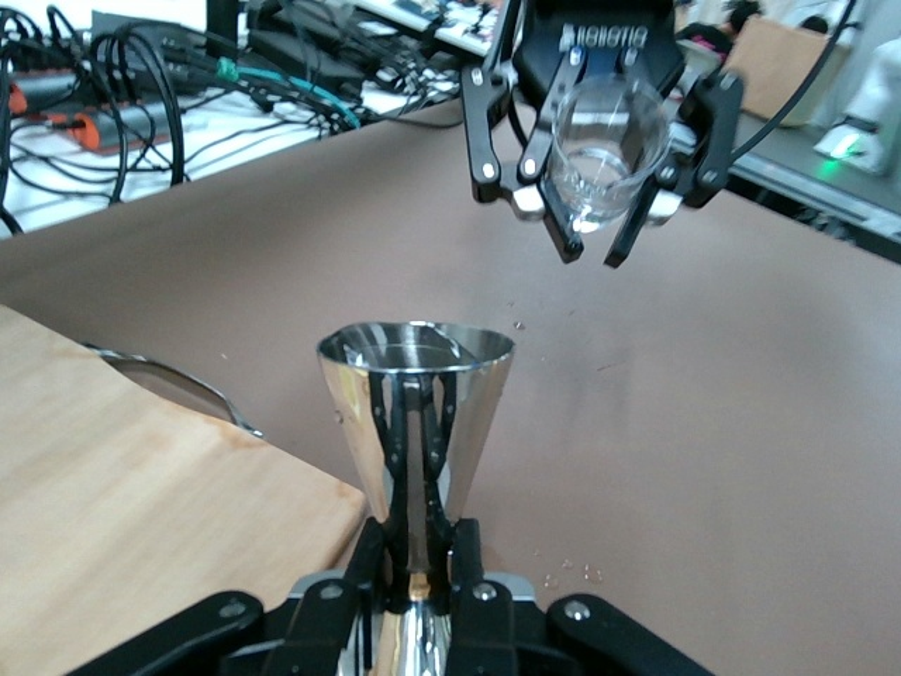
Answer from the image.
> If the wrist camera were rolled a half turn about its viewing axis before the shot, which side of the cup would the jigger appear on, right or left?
right
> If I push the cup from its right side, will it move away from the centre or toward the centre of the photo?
toward the centre
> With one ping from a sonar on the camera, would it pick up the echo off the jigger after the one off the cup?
no
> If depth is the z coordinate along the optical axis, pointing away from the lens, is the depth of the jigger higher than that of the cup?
no
